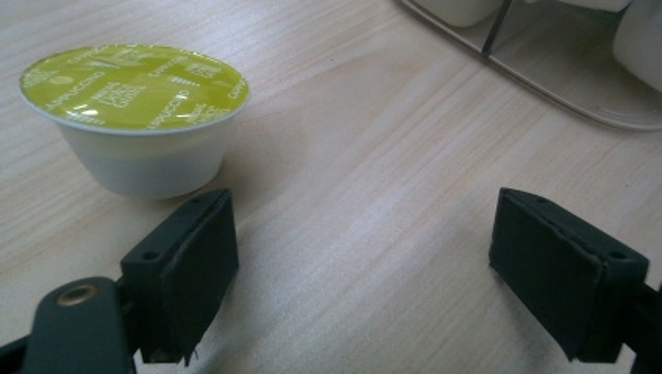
Looking through the camera, point column 160, row 70 is about 3.8 inches away.
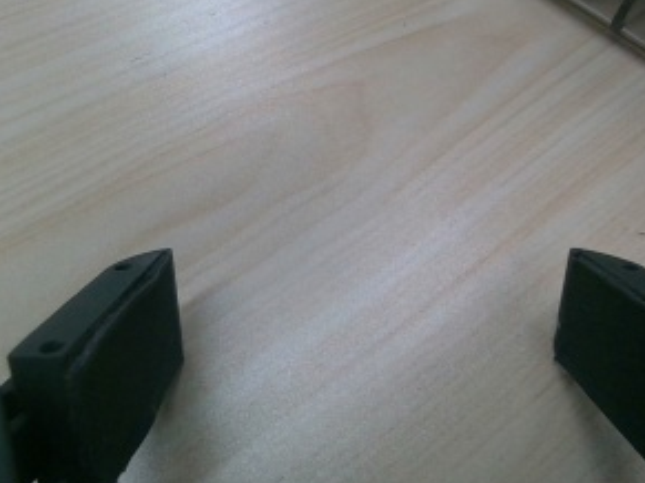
Looking through the camera, point column 222, row 324 is about 4.3 inches away.
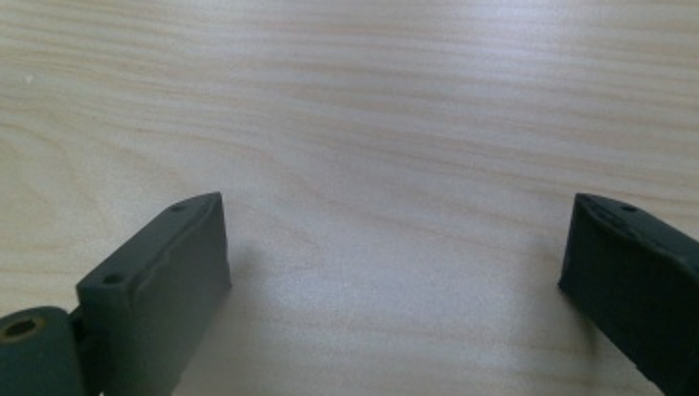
Looking through the camera, point column 148, row 360 is about 2.5 inches away.
